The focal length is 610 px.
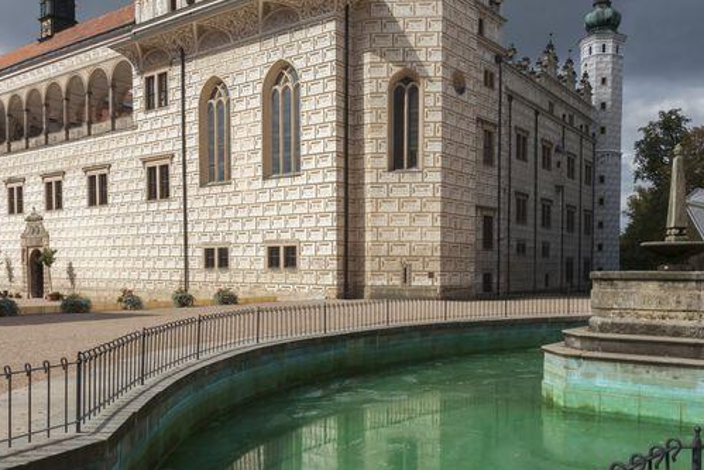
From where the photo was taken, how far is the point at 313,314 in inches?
674

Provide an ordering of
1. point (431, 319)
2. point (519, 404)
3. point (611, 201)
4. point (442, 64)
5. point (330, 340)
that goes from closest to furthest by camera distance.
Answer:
point (519, 404) → point (330, 340) → point (431, 319) → point (442, 64) → point (611, 201)

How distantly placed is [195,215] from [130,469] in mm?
20138

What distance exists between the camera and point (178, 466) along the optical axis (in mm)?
7787

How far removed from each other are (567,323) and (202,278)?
15.3 meters

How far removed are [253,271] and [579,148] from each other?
22.9 meters

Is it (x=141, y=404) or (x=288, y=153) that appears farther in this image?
(x=288, y=153)

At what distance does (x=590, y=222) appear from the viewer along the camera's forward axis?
3870cm

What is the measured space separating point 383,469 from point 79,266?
26959mm

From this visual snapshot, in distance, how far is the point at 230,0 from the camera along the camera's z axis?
23697 mm

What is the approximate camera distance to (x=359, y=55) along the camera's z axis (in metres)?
22.1

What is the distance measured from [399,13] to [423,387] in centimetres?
1460

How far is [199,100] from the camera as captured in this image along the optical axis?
84.4ft

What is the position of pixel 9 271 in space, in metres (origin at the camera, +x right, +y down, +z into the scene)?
(-18.59, 2.01, 34.82)

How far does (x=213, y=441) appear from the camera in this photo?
348 inches

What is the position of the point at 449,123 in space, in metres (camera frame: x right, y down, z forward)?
(3.55, -3.99, 21.74)

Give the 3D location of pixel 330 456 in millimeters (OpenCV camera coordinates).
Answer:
(-256, 2944, 8126)

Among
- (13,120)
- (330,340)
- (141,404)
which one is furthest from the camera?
(13,120)

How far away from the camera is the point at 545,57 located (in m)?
33.5

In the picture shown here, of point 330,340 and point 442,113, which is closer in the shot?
point 330,340

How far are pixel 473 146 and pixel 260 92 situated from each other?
27.5 feet

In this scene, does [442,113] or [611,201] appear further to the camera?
[611,201]

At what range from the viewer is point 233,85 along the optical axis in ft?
81.2
